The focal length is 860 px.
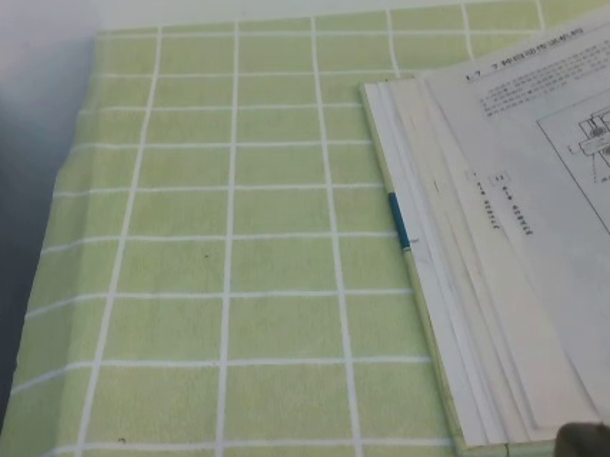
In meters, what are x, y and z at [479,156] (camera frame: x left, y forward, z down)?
(-0.088, 0.442, -0.036)

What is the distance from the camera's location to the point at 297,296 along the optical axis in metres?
0.375

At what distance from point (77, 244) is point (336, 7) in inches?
10.86

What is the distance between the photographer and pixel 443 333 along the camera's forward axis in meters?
0.352

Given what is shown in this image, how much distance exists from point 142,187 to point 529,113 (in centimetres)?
20.3

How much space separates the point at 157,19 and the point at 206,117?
4.77 inches

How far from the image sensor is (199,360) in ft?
1.131

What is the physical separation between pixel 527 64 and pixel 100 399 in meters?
0.300

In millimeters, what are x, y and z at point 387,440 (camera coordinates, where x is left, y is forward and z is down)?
(-30, 313, 78)

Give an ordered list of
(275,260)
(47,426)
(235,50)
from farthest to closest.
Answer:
(235,50) → (275,260) → (47,426)

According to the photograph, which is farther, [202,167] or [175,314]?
[202,167]

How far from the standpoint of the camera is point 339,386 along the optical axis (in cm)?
33.4

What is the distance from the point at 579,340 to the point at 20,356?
220mm

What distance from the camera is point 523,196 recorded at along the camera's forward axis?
1.325 ft

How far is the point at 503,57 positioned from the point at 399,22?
0.107 metres

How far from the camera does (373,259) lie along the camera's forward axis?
39.5cm

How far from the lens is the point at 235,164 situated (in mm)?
457

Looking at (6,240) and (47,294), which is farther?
(6,240)

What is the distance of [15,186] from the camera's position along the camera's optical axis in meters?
0.651

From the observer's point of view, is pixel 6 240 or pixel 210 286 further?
pixel 6 240

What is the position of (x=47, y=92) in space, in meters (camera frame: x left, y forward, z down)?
(0.180, 0.607, -0.095)

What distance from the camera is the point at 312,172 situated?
0.452 meters

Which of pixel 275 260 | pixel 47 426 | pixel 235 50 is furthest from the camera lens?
pixel 235 50
